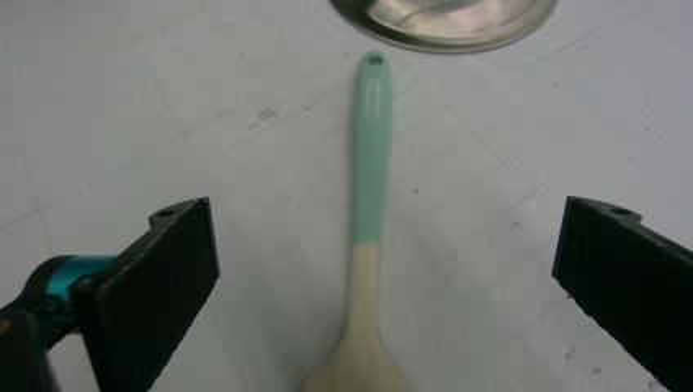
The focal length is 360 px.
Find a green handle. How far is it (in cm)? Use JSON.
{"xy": [373, 89], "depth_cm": 18.0}
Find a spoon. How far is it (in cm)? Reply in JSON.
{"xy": [357, 369], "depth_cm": 12.6}
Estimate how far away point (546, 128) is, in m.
0.170
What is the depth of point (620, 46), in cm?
19.1
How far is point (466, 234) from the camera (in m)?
0.148
